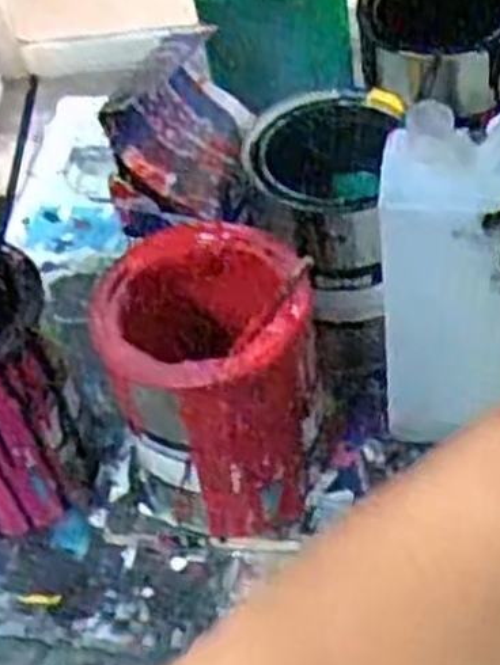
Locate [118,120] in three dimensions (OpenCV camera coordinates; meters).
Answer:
(-0.071, -0.117, 0.608)

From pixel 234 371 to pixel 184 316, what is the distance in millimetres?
51

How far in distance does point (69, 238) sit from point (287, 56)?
23.1 centimetres

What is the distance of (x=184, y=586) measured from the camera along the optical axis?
62.1cm

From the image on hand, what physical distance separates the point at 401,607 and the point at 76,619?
13.42 inches

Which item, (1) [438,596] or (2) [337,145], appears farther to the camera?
(2) [337,145]

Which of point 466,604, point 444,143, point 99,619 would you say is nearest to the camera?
point 466,604

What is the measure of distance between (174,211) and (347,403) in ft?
0.489

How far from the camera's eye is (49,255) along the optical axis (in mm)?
811

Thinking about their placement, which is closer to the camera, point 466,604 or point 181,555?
point 466,604

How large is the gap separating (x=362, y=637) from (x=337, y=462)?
1.019 ft

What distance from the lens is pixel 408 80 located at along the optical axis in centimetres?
68.5

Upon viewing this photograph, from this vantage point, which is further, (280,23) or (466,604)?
(280,23)

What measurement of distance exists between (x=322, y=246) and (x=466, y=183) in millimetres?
131

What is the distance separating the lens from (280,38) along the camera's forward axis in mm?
674

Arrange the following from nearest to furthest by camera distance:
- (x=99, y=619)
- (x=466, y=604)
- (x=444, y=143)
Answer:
(x=466, y=604) < (x=444, y=143) < (x=99, y=619)

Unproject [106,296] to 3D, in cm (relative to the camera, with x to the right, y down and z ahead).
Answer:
(-7.2, -1.8, 56.4)

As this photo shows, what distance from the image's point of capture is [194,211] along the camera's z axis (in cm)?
62.0

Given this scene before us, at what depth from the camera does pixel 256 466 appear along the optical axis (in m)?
0.571

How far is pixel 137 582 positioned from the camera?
628 mm

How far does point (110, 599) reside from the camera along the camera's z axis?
24.62 inches

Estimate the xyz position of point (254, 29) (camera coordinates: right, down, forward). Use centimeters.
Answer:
(0.3, -18.8, 67.4)

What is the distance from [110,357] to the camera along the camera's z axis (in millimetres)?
545
